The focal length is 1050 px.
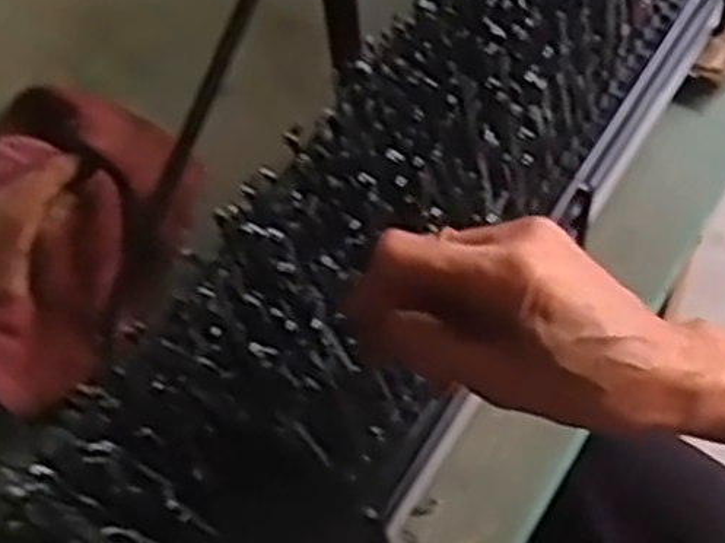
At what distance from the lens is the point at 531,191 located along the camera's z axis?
558 mm

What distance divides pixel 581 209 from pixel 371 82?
134 mm

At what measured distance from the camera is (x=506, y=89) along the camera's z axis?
1.776 ft

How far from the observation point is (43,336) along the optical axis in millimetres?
629

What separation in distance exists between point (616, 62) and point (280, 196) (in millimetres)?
210

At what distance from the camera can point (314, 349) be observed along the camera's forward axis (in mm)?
483

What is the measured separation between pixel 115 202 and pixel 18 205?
0.054m

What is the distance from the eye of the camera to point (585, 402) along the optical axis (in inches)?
15.32

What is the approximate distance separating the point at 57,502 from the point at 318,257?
15.3 cm

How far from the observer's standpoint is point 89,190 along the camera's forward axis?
644mm

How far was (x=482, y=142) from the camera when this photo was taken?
524 mm

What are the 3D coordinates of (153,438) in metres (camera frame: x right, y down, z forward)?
(-0.086, 0.071, 0.463)

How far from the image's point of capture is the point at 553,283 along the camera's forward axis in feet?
1.236

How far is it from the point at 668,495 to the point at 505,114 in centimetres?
25.5

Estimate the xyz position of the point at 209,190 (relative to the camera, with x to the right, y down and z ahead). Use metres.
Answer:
(-0.092, -0.049, 0.683)

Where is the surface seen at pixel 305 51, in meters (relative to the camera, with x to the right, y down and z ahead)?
(-0.035, -0.146, 0.730)

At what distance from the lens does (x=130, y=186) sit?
651 mm
